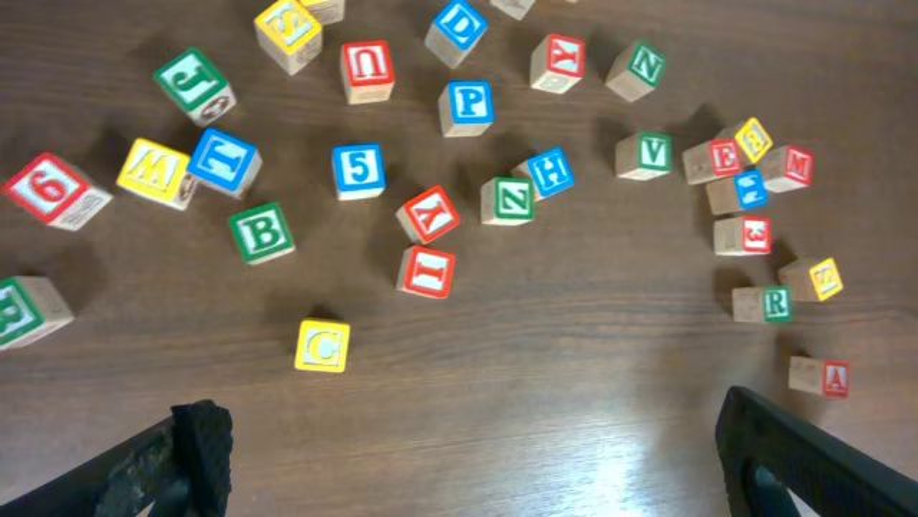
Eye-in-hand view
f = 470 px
Given the green block located at (260, 227), is the yellow block located at (323, 335) down or up from it in the picture? Answer: down
Is the green block located at (260, 227) too wide to fit between gripper fingers that open to 0.6 inches? True or false? Answer: true
Hey, can you tell me if the yellow block located at (323, 335) is wider than 2 inches? True or false? Answer: false
Which direction must the green block located at (260, 227) be moved, horizontally, to be centred in the photograph? Answer: right
